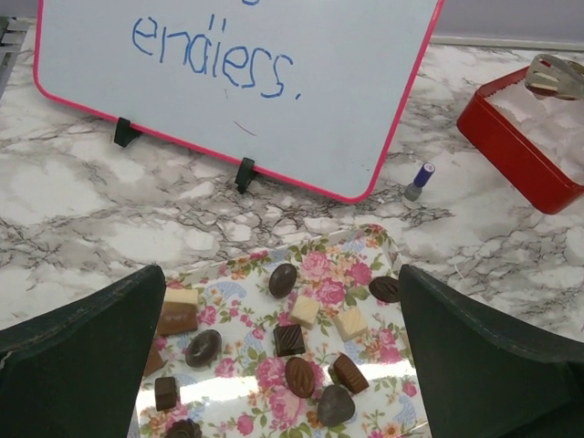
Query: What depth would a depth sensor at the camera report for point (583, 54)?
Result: approx. 68.7cm
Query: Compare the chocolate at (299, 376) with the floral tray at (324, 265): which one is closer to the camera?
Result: the chocolate
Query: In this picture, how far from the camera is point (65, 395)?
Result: approx. 8.6cm
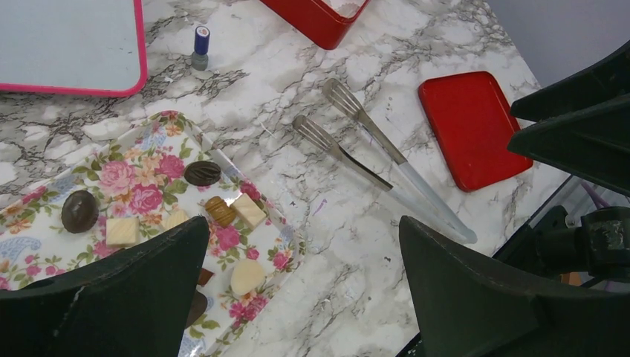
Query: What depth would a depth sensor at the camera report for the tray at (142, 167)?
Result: approx. 31.7cm
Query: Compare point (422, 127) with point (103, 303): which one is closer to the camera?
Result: point (103, 303)
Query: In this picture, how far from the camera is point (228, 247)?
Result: approx. 32.7cm
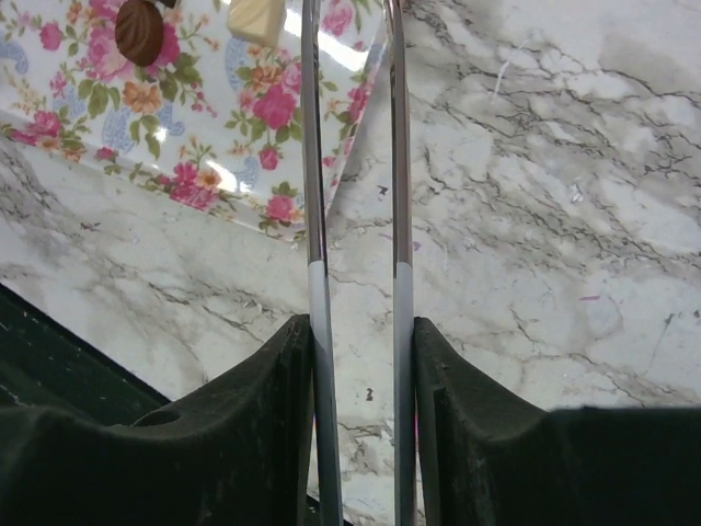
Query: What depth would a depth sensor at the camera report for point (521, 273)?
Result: approx. 28.9cm
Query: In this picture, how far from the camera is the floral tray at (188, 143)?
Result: approx. 30.4cm
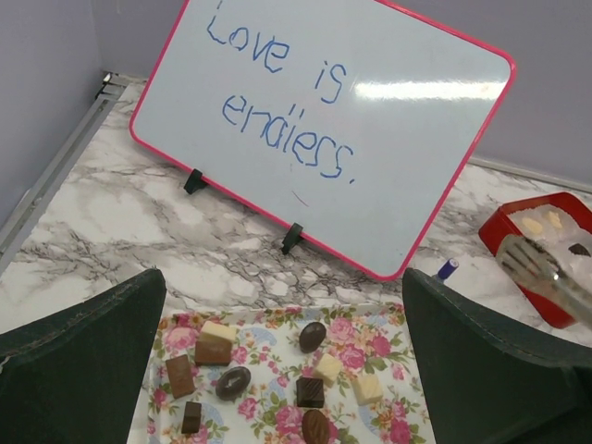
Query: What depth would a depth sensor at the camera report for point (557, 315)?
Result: approx. 52.4cm
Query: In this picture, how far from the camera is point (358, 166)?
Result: approx. 49.1cm
